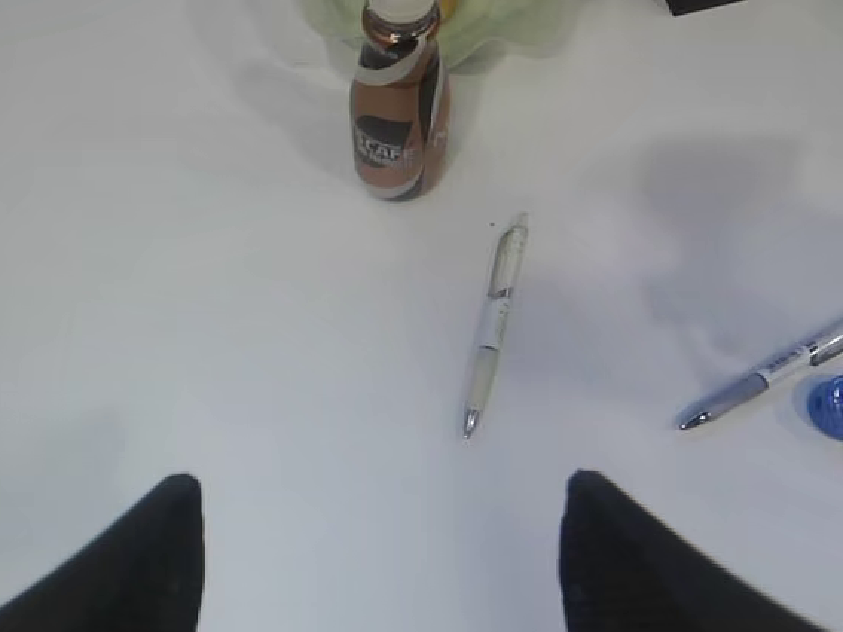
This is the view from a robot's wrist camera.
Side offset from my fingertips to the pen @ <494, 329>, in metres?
right by 0.070 m

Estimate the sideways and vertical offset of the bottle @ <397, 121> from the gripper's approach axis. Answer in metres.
right by 0.011 m; up by 0.038 m

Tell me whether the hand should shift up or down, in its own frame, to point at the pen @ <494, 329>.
down

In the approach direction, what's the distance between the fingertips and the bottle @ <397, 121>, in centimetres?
30.2 cm

